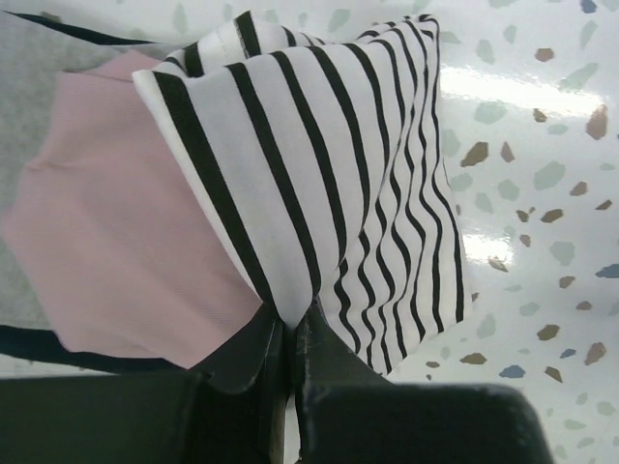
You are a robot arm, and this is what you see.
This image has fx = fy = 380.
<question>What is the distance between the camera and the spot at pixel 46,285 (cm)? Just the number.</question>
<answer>24.3</answer>
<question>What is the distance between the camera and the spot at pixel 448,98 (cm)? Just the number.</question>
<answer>23.8</answer>
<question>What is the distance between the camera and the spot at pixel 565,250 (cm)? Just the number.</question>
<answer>25.8</answer>
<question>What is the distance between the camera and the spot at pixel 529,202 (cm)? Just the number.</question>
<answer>25.1</answer>
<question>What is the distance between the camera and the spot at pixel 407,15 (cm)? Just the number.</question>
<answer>22.6</answer>
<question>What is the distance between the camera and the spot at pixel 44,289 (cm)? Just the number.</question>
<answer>24.5</answer>
